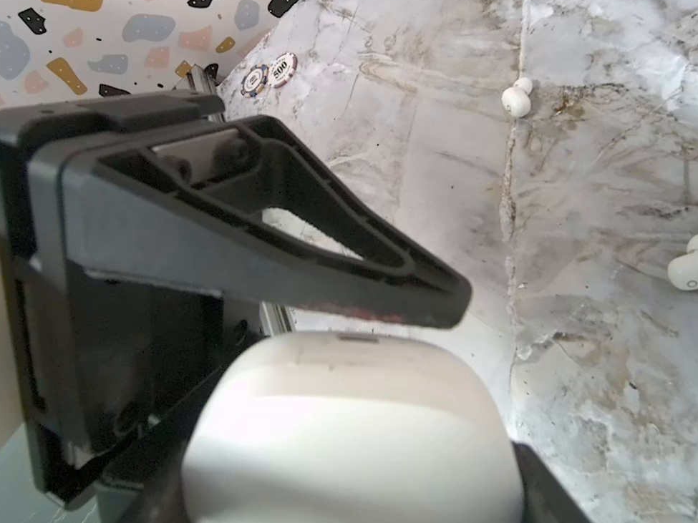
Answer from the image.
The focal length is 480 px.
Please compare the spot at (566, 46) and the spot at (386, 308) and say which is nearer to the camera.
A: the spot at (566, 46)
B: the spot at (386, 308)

B

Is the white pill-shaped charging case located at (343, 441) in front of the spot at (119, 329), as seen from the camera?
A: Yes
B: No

A

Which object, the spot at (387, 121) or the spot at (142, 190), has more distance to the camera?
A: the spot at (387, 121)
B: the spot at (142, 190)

A

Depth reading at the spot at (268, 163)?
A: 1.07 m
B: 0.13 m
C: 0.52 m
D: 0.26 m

B

